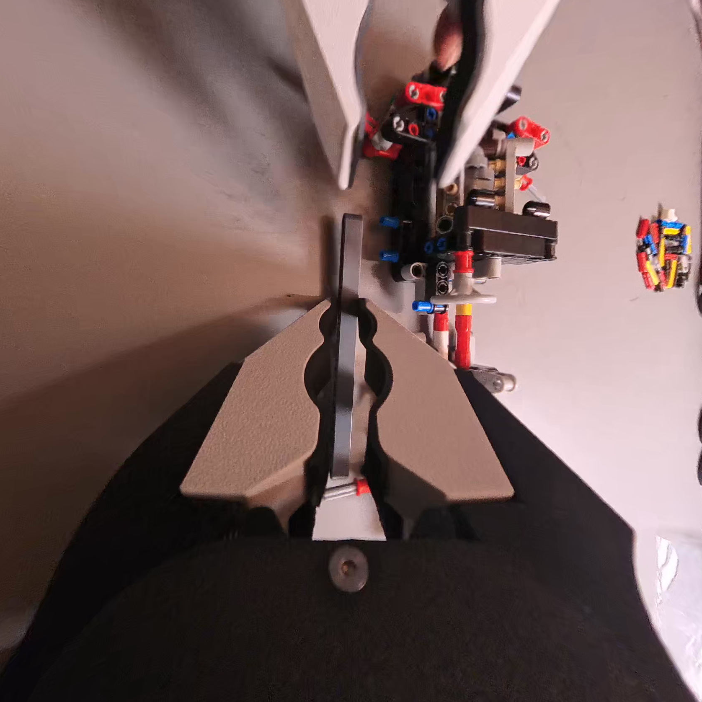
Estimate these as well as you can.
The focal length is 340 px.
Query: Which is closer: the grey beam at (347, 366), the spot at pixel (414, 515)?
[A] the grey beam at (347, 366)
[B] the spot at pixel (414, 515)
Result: B
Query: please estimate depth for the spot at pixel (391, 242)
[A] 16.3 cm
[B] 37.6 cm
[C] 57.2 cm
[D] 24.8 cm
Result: A
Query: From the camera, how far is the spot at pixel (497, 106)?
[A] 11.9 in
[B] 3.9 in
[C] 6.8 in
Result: B
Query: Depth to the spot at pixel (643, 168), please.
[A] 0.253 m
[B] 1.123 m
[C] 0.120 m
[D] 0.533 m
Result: A
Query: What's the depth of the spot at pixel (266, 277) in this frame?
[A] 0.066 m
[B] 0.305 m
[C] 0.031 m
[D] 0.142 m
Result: D
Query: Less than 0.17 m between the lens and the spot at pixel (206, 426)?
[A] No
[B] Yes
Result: B
